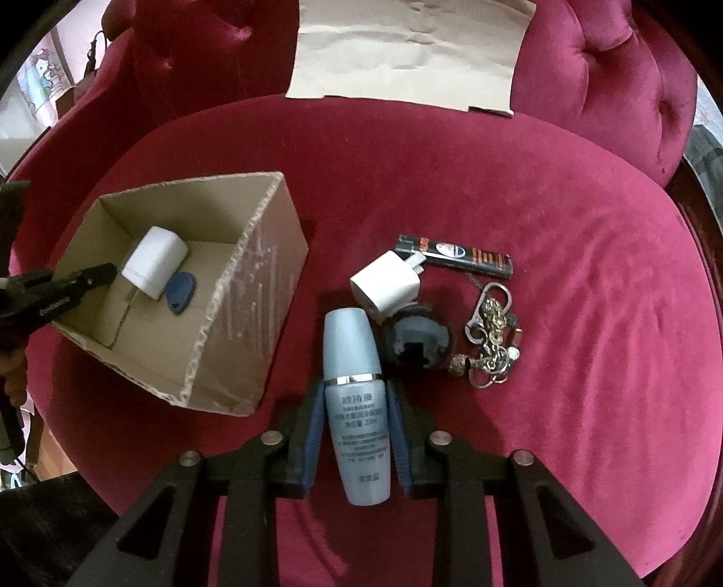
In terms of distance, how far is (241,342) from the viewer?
0.383 ft

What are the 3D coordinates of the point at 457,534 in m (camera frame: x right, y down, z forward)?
(0.021, 0.046, 0.042)

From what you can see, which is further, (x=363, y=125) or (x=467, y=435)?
(x=363, y=125)

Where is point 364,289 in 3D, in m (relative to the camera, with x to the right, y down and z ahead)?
(0.004, -0.013, 0.145)

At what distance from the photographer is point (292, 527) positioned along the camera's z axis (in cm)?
11.9

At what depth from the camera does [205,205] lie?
14.8 cm

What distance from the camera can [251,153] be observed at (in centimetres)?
24.4

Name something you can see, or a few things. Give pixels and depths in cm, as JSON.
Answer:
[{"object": "open corrugated cardboard box", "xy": [253, 316], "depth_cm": 12.4}, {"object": "blue teardrop-shaped fob", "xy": [181, 291], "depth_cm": 17.5}, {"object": "white rounded-rectangular power adapter", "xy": [154, 262], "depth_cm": 16.4}, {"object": "crimson velvet seat cushion", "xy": [565, 316], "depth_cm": 15.3}, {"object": "small white cube-shaped charger", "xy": [384, 282], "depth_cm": 14.6}, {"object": "flat black rectangular packet", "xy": [457, 255], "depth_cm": 16.3}]

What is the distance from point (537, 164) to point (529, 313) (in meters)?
0.178

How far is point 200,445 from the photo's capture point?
13.9 centimetres

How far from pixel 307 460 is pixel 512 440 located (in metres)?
0.122

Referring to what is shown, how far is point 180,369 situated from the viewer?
0.513 ft

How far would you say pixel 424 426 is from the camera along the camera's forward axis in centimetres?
8.7

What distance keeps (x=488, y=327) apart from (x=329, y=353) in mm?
93

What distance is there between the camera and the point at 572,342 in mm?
146

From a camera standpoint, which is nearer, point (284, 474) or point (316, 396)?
point (284, 474)

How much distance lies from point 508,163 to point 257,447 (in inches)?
11.41

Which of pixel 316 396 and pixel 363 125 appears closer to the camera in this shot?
pixel 316 396
